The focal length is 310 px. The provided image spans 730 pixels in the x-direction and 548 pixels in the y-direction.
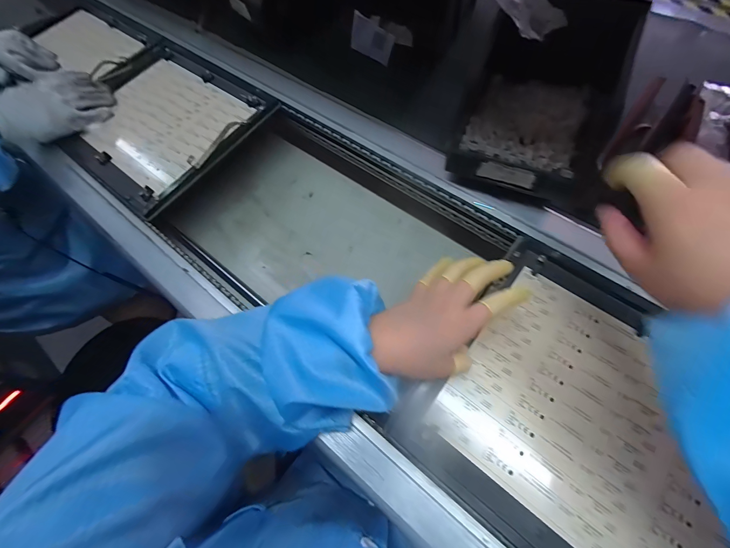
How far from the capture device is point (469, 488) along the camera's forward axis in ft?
0.950

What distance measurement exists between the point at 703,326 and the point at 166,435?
0.337 m

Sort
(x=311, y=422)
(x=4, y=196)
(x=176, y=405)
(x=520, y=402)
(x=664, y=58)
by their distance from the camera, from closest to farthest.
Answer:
(x=176, y=405)
(x=311, y=422)
(x=520, y=402)
(x=664, y=58)
(x=4, y=196)

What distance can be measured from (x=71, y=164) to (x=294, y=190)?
1.208 ft

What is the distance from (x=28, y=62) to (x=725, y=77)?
4.309 feet

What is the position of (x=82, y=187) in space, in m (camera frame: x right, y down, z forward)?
(-0.458, -0.140, 0.500)

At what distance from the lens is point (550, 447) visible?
296 millimetres

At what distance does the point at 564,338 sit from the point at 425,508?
0.219 m

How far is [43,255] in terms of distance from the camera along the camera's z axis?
0.601 meters

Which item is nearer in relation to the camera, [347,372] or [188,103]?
[347,372]

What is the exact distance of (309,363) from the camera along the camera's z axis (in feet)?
0.867

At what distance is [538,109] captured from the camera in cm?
42.4

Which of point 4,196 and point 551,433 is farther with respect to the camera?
point 4,196

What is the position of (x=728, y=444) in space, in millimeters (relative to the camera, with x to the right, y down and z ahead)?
(195, 92, 166)

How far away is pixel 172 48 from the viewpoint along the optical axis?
0.608 meters

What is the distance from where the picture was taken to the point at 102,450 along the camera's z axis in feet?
0.651

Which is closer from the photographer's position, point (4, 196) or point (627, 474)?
point (627, 474)

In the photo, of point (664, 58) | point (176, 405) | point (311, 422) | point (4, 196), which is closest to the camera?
point (176, 405)

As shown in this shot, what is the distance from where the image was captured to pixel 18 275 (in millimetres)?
560

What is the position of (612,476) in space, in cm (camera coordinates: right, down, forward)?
(22.7, 18.5, 28.3)

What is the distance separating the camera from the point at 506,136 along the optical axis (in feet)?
1.386

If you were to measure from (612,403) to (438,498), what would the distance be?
0.192m

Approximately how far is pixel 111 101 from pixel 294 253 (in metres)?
0.466
